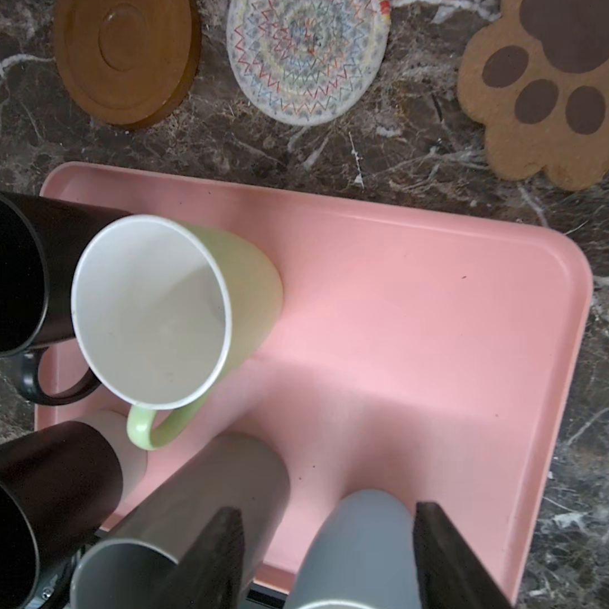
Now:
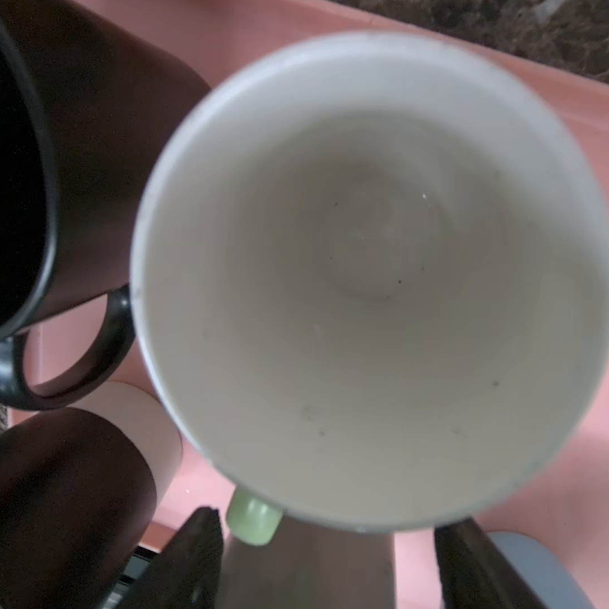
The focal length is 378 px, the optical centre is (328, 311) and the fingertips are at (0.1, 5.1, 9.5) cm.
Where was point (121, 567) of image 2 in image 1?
[95, 527]
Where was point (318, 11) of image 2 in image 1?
[191, 183]
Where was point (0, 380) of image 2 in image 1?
[28, 386]
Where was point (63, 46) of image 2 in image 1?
[57, 226]
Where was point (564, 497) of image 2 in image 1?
[391, 454]
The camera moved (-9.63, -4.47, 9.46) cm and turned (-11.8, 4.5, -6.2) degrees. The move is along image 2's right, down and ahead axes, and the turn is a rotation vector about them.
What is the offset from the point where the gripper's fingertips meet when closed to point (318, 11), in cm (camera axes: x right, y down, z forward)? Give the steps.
In image 1: (191, 183)
Lens distortion: small
Without the rotation = (191, 183) rotated by (11.8, -4.5, 6.2) degrees = (161, 64)
Disparity in x = 161 - 318 = -157 px
Pixels from centre = 161 - 328 = -167 px
Depth = (focal length * move right - pixels from centre * move ahead) / disparity = (378 * (-9.63) - (-167) * 9.46) / (-157) = (-3640.14 - (-1579.82)) / (-157) = -2060.32 / (-157) = 13.1 cm
Right of the camera ≈ -0.3 cm
Down from the camera ≈ -9.7 cm
From the fingertips = (right, down, depth) - fingertips = (-0.3, -9.7, 13.1) - (0.1, 5.1, 9.5) = (-0.4, -14.8, 3.6) cm
Would closing now pinch that exact spot? no
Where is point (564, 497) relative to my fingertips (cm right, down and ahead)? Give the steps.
In image 1: (391, 454)
Lens distortion: small
Without the rotation = (391, 454) rotated by (11.8, -4.5, 6.2) degrees = (347, 374)
Disparity in x = 347 - 564 = -217 px
Pixels from centre = 347 - 328 = 19 px
Depth = (focal length * move right - pixels from centre * move ahead) / disparity = (378 * (-9.63) - 19 * 9.46) / (-217) = (-3640.14 - 179.74) / (-217) = -3819.88 / (-217) = 17.6 cm
Right of the camera ≈ 11.0 cm
Down from the camera ≈ 8.1 cm
From the fingertips = (right, down, depth) - fingertips = (11.0, 8.1, 17.6) - (0.1, 5.1, 9.5) = (10.9, 3.0, 8.1) cm
Would closing now pinch that exact spot? no
